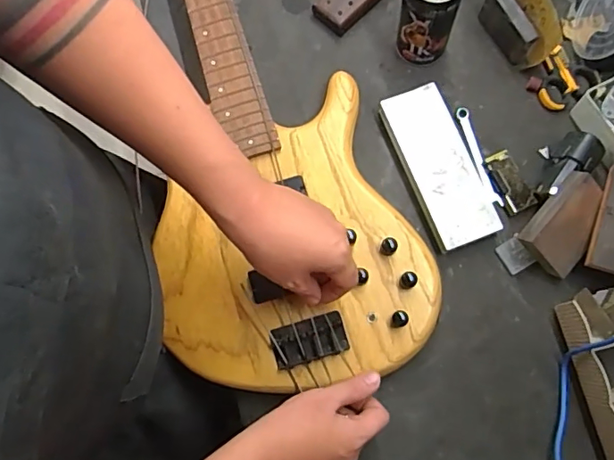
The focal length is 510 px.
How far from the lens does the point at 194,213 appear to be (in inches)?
23.46

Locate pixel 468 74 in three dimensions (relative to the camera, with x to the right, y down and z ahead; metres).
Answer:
(0.210, -0.201, 0.657)

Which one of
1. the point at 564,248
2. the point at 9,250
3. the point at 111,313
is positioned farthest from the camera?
the point at 564,248

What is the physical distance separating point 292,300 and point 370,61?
1.077 ft

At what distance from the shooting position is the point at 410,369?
0.562 meters

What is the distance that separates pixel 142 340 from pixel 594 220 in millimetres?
476

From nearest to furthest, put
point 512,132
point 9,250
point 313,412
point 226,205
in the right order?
point 9,250 → point 226,205 → point 313,412 → point 512,132

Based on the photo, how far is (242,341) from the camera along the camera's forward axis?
55.3 cm

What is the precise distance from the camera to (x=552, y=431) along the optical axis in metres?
0.551

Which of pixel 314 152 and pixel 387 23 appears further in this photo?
pixel 387 23

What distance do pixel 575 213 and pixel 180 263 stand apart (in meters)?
0.439

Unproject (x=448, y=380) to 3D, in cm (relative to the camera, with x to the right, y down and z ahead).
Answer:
(16.2, 17.2, 56.6)

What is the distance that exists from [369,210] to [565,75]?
0.309 metres

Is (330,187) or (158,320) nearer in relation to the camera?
(158,320)

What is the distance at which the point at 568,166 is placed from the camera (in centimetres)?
57.2

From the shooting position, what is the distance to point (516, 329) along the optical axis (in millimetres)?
575

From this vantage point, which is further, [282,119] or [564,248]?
[282,119]

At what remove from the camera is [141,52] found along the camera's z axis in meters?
0.366

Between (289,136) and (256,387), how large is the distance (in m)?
0.287

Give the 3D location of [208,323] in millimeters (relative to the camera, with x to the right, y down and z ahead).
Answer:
(-108, 103, 564)

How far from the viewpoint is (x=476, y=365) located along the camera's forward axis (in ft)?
1.878

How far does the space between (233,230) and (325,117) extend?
23.8cm

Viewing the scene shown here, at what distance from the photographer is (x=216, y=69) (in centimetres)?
62.4
